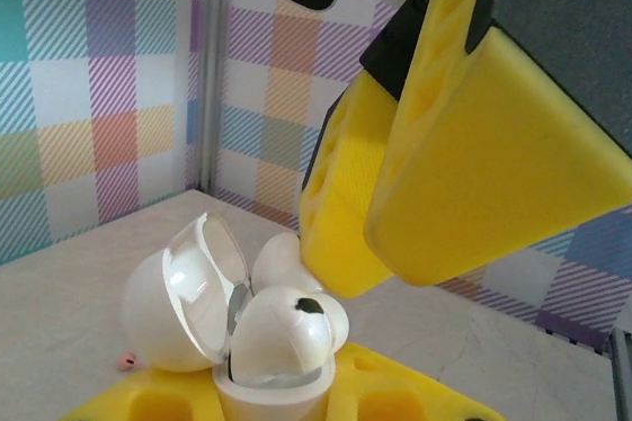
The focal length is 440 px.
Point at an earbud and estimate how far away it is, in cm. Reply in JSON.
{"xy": [284, 339], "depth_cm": 7.0}
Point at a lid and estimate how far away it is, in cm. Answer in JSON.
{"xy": [186, 293], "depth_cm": 7.4}
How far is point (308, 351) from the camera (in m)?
0.07
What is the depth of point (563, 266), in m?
0.63
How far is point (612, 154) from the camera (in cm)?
6.2
